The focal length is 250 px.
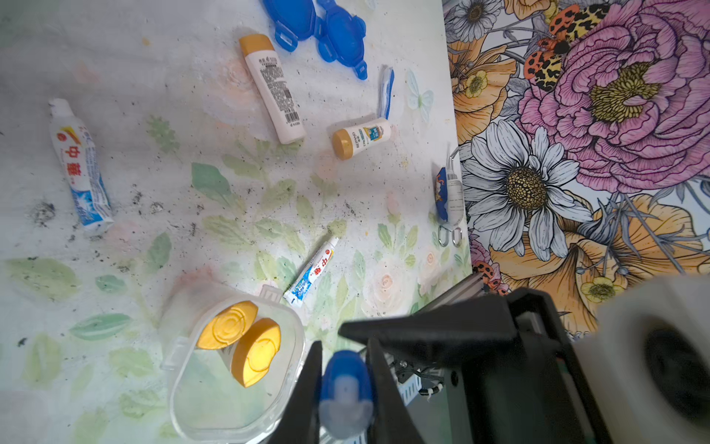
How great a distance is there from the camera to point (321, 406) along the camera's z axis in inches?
2.53

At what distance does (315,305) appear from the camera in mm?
347

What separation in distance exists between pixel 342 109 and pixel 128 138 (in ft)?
0.91

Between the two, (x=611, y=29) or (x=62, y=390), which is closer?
(x=62, y=390)

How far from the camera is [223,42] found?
28.8 centimetres

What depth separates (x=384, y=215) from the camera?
1.497ft

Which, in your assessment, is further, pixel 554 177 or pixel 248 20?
pixel 554 177

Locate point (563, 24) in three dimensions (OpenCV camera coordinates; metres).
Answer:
(0.469, -0.385, 0.538)

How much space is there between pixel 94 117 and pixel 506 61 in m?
0.79

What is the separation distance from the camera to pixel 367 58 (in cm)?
45.4

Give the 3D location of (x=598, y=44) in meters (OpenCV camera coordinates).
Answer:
(0.508, -0.320, 0.500)

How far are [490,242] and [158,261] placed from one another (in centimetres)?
74.1

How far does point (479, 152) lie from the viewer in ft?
2.27

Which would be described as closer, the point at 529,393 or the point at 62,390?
the point at 529,393

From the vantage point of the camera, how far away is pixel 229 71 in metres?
0.29

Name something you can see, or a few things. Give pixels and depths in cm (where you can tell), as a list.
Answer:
- blue-white toothbrush (345, 380): 7.3 cm
- clear plastic cup (175, 387)

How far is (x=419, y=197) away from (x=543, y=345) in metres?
0.45

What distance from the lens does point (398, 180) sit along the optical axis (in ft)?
1.60
